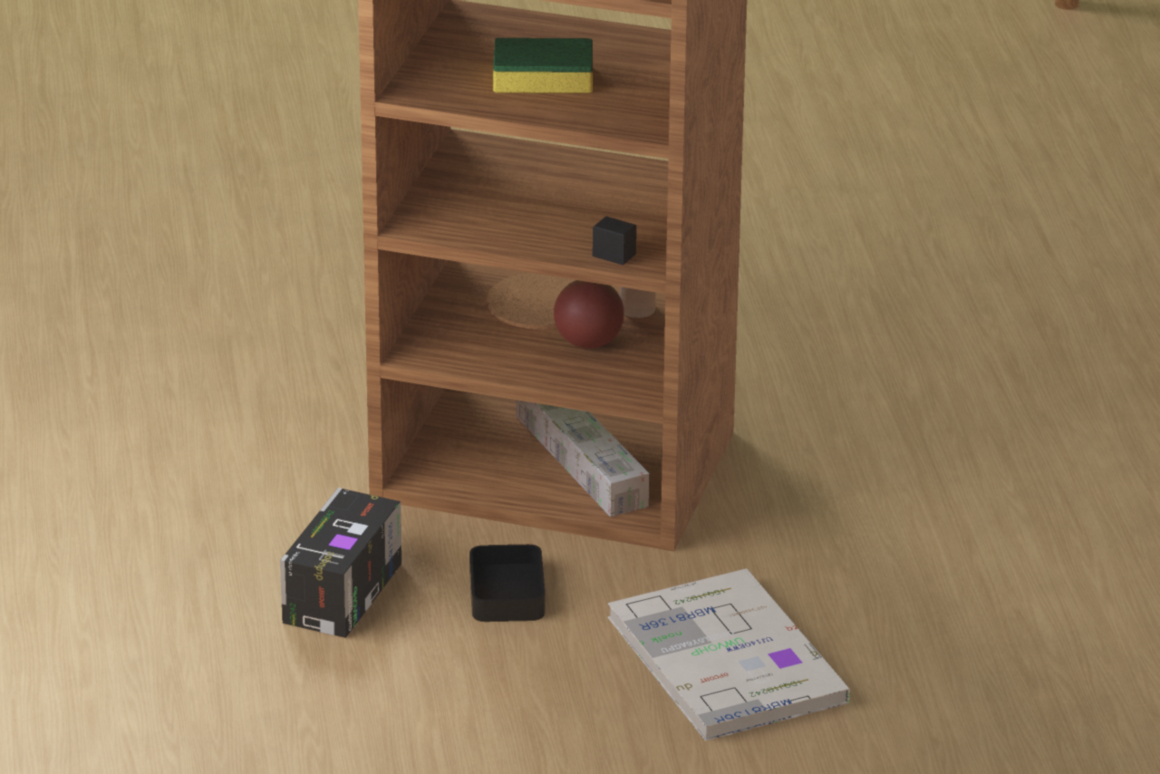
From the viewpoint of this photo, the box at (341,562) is 13 feet away.
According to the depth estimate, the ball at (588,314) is 13 feet from the camera.
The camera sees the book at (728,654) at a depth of 13 feet.
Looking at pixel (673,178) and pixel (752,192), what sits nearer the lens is pixel (673,178).
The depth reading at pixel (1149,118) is 16 feet.
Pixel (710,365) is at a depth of 13 feet.
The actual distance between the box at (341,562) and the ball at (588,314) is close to 1 foot.
